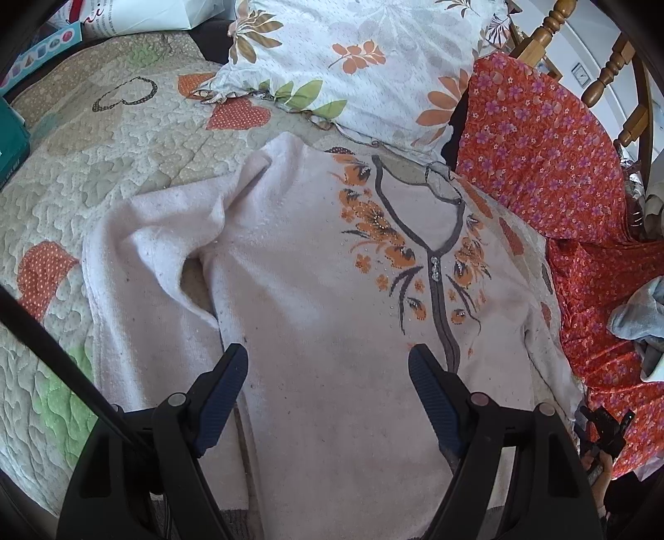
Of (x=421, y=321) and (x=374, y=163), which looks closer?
(x=421, y=321)

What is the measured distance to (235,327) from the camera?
18.0 centimetres

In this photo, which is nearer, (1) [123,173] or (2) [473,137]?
(1) [123,173]

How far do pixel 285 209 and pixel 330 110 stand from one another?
0.206 meters

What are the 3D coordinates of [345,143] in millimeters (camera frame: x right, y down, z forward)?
(25, -203, 344)

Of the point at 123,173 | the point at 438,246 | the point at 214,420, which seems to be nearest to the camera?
the point at 214,420

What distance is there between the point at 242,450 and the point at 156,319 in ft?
0.364

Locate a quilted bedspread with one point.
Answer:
[124,137]

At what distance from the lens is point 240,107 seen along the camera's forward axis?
0.961 feet

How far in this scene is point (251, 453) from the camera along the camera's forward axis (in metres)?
0.138

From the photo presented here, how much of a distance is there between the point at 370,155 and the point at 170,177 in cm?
27.6

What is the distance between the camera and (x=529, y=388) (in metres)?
0.279

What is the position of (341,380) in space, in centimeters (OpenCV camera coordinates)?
(1.0, 7.9, 18.9)

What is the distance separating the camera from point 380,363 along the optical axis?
0.210m

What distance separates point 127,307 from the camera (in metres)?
0.147

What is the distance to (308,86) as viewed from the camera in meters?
0.300

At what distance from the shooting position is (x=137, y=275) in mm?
162

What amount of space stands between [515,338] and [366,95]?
1.386ft

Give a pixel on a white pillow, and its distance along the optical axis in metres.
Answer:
[365, 62], 0.272 metres

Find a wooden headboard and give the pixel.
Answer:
(556,25)
